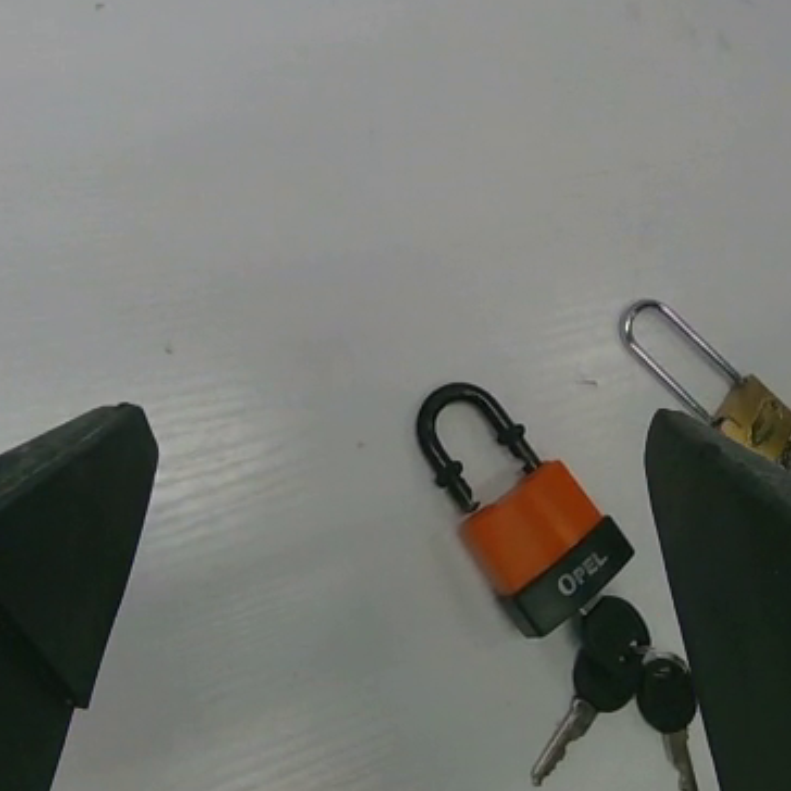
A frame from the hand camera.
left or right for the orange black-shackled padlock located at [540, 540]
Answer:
right
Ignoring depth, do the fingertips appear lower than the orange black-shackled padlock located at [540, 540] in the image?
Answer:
no
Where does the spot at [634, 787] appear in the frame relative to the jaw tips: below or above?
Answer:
below
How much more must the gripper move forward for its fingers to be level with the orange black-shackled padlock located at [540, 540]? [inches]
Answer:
1.6
